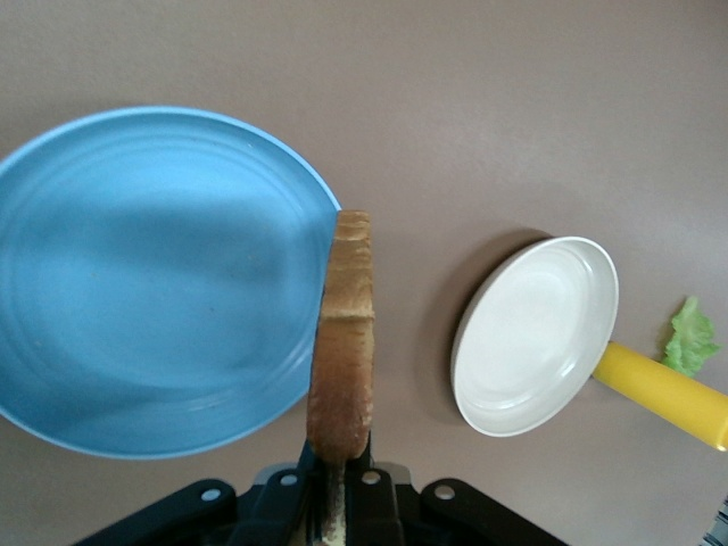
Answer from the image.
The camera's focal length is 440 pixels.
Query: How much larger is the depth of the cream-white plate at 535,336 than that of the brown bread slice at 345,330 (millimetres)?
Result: About 303 millimeters
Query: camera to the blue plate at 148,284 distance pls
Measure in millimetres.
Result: About 244 millimeters
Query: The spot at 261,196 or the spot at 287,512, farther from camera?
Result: The spot at 261,196
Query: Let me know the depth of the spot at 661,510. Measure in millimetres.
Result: About 774 millimeters
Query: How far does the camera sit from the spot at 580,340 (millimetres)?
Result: About 445 millimeters
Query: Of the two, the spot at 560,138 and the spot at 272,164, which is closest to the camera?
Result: The spot at 272,164
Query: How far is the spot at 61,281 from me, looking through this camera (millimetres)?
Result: About 223 millimeters
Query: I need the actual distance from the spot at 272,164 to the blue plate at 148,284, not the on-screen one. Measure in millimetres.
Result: About 96 millimeters
